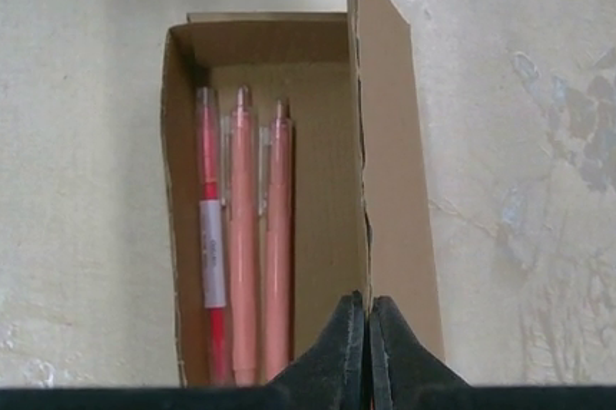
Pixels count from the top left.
the box at pixel (x=328, y=59) less than 0.4 meters from the end effector fingertips
(Y/N) -> Y
